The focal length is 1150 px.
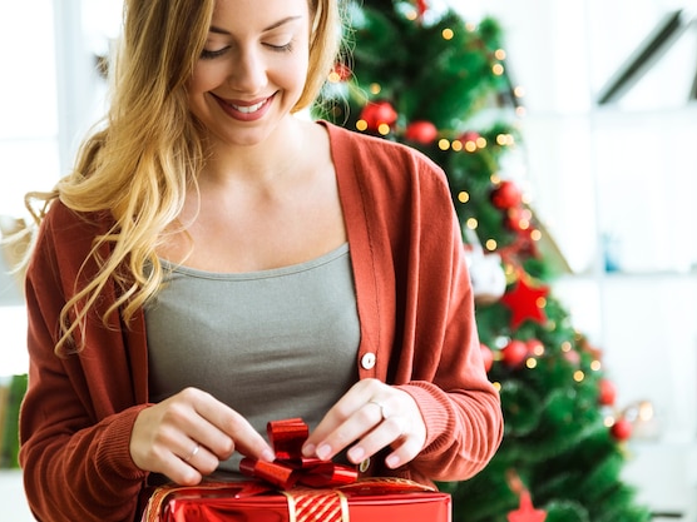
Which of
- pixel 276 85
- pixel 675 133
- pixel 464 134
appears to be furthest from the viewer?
pixel 675 133

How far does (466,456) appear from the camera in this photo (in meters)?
1.30

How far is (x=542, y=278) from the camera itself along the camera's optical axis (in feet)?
8.65

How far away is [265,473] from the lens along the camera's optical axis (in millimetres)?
1112

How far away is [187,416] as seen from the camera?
112 cm

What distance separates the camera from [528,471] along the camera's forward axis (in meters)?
2.62

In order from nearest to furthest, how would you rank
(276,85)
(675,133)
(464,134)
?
1. (276,85)
2. (464,134)
3. (675,133)

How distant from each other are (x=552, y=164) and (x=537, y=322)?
854 mm

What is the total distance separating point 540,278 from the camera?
2638mm

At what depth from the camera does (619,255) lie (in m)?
3.31

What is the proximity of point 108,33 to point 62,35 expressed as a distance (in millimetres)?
126

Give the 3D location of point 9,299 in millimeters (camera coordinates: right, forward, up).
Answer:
(-940, 3170, -108)

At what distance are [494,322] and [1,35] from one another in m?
1.64

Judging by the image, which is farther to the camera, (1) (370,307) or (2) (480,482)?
(2) (480,482)

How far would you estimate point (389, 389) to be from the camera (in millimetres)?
1169

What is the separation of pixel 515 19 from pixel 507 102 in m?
0.31

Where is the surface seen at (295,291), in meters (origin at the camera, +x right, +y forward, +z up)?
(-0.06, 1.34, -0.04)

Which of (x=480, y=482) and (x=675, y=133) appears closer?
(x=480, y=482)

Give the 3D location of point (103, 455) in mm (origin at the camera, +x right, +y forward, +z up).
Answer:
(-260, 1215, -206)

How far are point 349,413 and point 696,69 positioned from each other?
246cm

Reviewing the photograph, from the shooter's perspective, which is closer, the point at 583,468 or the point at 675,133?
the point at 583,468

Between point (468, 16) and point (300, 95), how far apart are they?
6.61 ft

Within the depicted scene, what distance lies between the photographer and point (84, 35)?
10.4 ft
